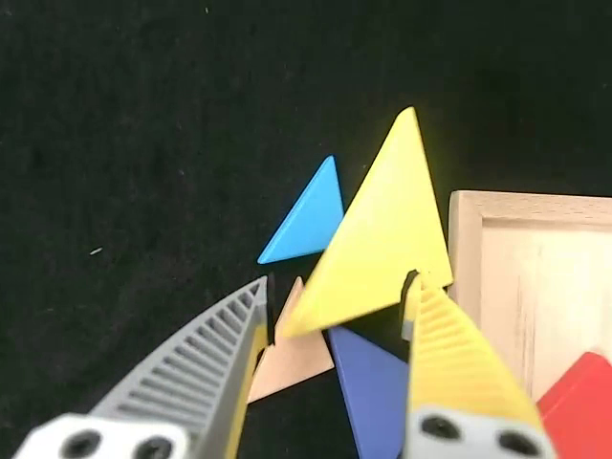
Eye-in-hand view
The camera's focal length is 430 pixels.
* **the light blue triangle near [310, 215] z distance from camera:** 15.9 cm
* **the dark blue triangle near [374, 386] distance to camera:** 16.1 cm
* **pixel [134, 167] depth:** 15.7 cm
